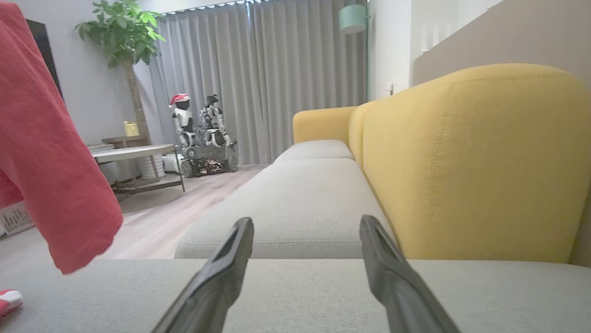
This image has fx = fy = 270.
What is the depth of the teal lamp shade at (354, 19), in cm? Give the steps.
Actual span: about 29.8 cm
Endpoints: (338, 19), (367, 19)
Span in pixels = 367 - 338 = 29 px
Distance = focal length * actual span / span in pixels = 270 * 29.8 / 29 = 277.4 cm
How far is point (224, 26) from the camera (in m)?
3.378
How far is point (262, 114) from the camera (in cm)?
365.2
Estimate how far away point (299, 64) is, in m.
3.423
